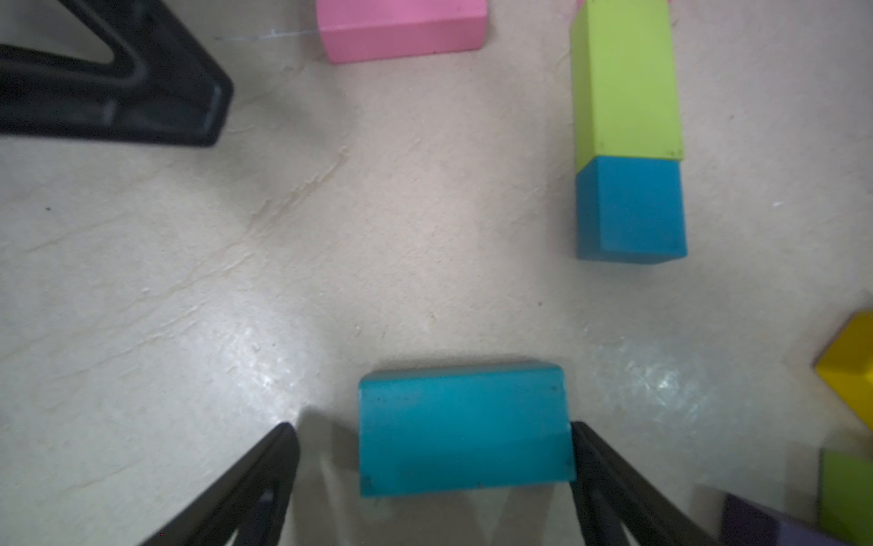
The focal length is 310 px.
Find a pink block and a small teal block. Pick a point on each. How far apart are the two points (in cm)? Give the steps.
Pink block: at (368, 29), depth ≈ 10.9 cm
Small teal block: at (468, 427), depth ≈ 8.9 cm
Offset across the image ≈ 12.7 cm
Depth offset = 10.9 - 8.9 = 2.0 cm
Straight-line distance = √(offset across the image² + depth offset²) = √(12.7² + 2.0²) = 12.9 cm
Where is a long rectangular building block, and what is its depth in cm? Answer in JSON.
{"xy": [625, 99], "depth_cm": 10.5}
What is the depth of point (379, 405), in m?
0.090
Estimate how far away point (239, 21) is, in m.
0.123
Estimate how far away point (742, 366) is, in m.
0.108
